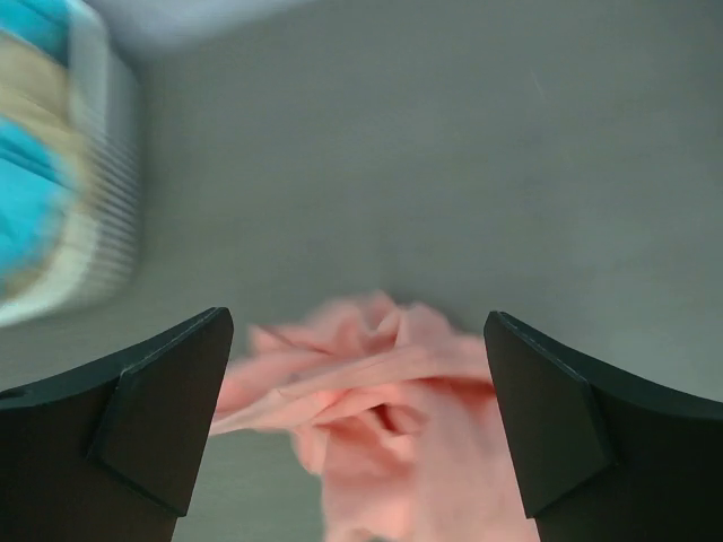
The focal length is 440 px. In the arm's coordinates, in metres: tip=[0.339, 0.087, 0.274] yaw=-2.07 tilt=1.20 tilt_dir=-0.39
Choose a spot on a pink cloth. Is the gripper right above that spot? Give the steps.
Pink cloth: pixel (382, 394)
Spot straight below the gripper: (437, 375)
Offset right in the picture: about -0.043 m
Offset up in the picture: about -0.015 m
Picture right, in the arm's axes = (cos(yaw), sin(yaw)) = (cos(-2.07), sin(-2.07)) = (-0.479, -0.878)
Picture up, in the arm's axes = (-sin(yaw), cos(yaw)) = (0.878, -0.479)
Move = offset right * picture right + offset up * picture up = -0.043 * (-0.479, -0.878) + (-0.015) * (0.878, -0.479) = (0.007, 0.045) m
Target = tip + move = (0.339, 0.087) + (0.007, 0.045) = (0.346, 0.132) m
Distance to move = sqrt(0.007^2 + 0.045^2) = 0.046 m
Lined up (within 0.02 m)? 0.046 >= 0.02, so no
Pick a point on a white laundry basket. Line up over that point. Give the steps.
White laundry basket: pixel (88, 268)
Spot straight below the gripper: (437, 375)
Offset right in the picture: about -0.331 m
Offset up in the picture: about 0.103 m
Picture right, in the arm's axes = (cos(yaw), sin(yaw)) = (cos(-2.07), sin(-2.07)) = (-0.479, -0.878)
Picture up, in the arm's axes = (-sin(yaw), cos(yaw)) = (0.878, -0.479)
Move = offset right * picture right + offset up * picture up = -0.331 * (-0.479, -0.878) + 0.103 * (0.878, -0.479) = (0.249, 0.241) m
Target = tip + move = (0.339, 0.087) + (0.249, 0.241) = (0.588, 0.328) m
Distance to move = sqrt(0.249^2 + 0.241^2) = 0.347 m
Lined up to begin with (within 0.02 m)? 0.347 >= 0.02, so no
